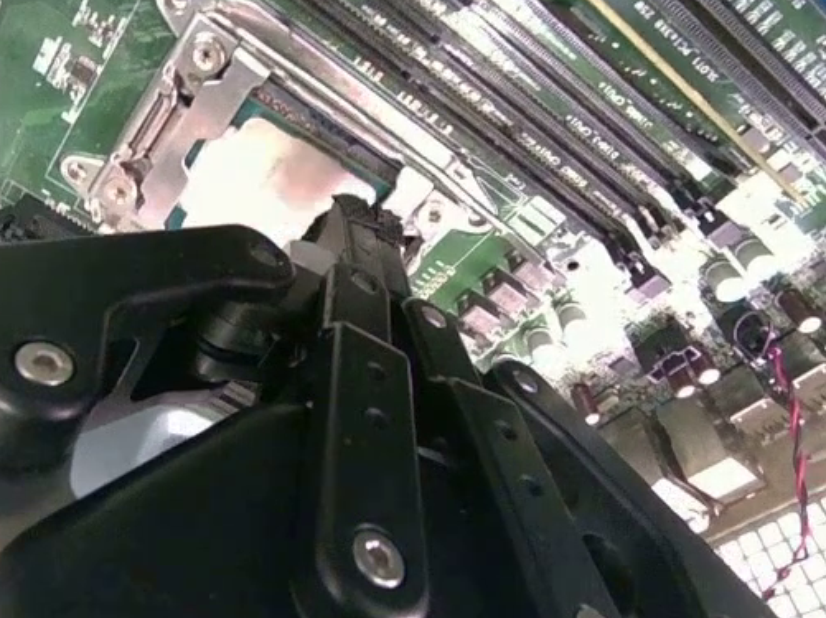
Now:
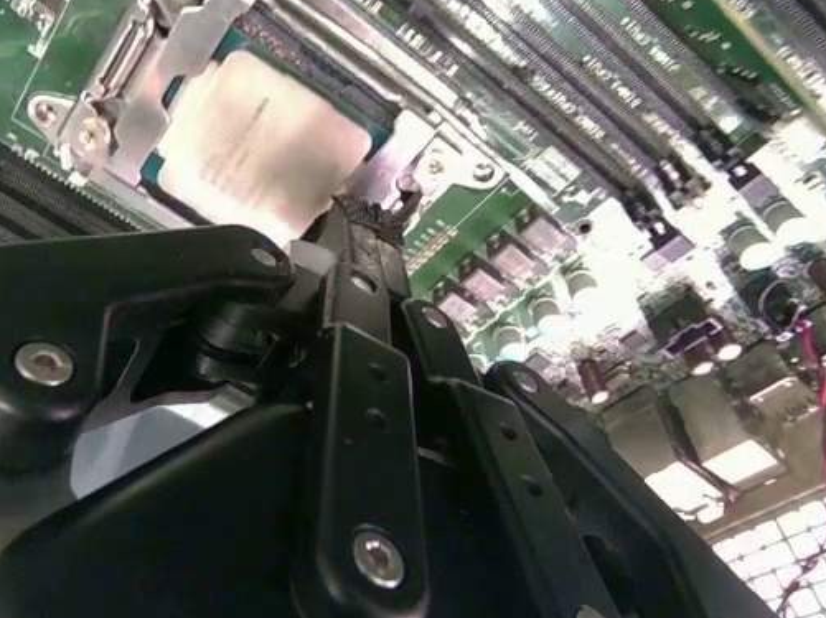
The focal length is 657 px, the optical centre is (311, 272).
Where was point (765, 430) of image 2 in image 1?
[745, 448]
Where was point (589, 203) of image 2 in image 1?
[575, 244]
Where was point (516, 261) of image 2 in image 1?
[511, 297]
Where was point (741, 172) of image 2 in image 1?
[710, 218]
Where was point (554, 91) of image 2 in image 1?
[540, 146]
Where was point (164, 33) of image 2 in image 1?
[187, 103]
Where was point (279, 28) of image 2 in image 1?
[291, 96]
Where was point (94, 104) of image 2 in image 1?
[123, 164]
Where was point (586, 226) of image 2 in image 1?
[573, 264]
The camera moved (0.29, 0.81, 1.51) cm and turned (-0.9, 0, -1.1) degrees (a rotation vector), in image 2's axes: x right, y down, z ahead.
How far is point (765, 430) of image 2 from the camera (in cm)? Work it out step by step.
Same point in image 1: (745, 448)
Lens distortion: small
With the camera's turn undone = (745, 448) rotated by (0.9, 0, 1.1) degrees = (740, 445)
Disparity in x = 740 - 765 = -25 px
Pixels from centre = 740 - 311 = 429 px
Depth = (focal length × move right - pixels from centre × move ahead) / disparity = (657 × 0.29 - 429 × 1.51) / (-25) = (190.53 - 647.79) / (-25) = -457.26 / (-25) = 18.3 cm
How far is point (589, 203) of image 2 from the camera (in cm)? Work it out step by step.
Same point in image 1: (575, 244)
Lens distortion: small
With the camera's turn undone = (575, 244) rotated by (0.9, 0, 1.1) degrees = (576, 239)
Disparity in y = 239 - 203 = 36 px
Pixels from centre = 239 - 272 = -33 px
Depth = (focal length × move down - pixels from centre × move ahead) / disparity = (657 × 0.81 - (-33) × 1.51) / 36 = (532.17 - (-49.83)) / 36 = 582 / 36 = 16.2 cm
